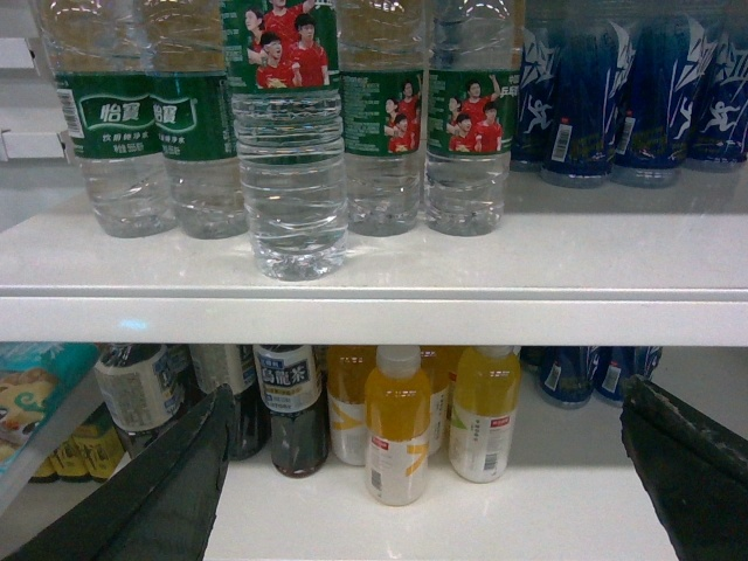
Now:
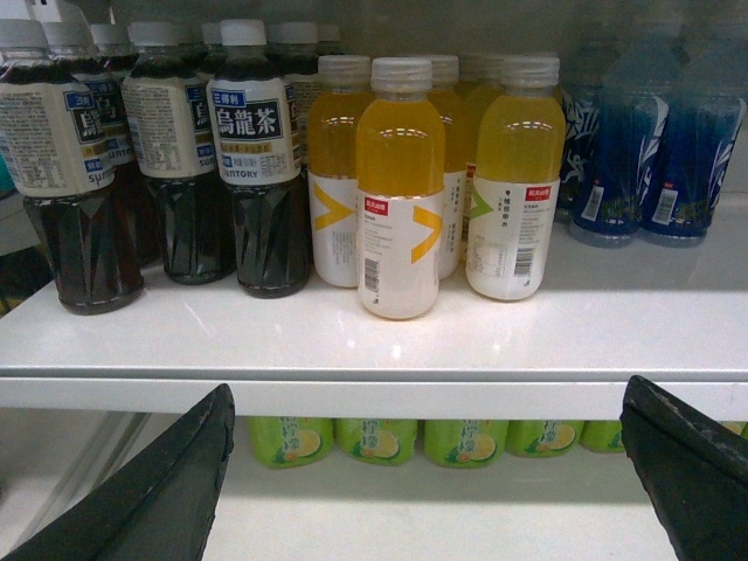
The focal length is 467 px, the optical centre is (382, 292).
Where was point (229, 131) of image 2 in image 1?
[271, 381]
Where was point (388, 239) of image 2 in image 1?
[388, 463]
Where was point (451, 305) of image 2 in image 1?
[437, 486]
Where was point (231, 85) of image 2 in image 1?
[274, 355]
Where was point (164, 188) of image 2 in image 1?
hidden
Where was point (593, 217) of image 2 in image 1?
[554, 386]
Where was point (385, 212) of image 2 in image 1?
[386, 448]
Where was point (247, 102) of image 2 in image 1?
[285, 366]
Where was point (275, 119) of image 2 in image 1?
[304, 371]
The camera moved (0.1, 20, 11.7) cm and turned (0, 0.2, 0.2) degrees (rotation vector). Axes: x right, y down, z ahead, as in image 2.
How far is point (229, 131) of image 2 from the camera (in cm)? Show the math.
In image 1: (271, 381)
Lens distortion: small
Without the rotation = (271, 381) rotated by (0, -0.2, -0.2) degrees = (270, 381)
Shift in y = 381 − 131 = 250 px
Pixels from centre = 381 − 292 = 89 px
Depth = (focal length × move down − pixels from centre × move ahead) / shift = (467 × 20 − 89 × 11.7) / 250 = (9340 − 1041.3) / 250 = 8298.7 / 250 = 33.2 cm
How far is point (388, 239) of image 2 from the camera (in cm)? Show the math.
In image 1: (388, 463)
Lens distortion: small
Without the rotation = (388, 463) rotated by (0, -0.2, -0.2) degrees = (387, 463)
Shift in y = 463 − 239 = 224 px
Pixels from centre = 463 − 292 = 171 px
Depth = (focal length × move down − pixels from centre × move ahead) / shift = (467 × 20 − 171 × 11.7) / 224 = (9340 − 2000.7) / 224 = 7339.3 / 224 = 32.8 cm
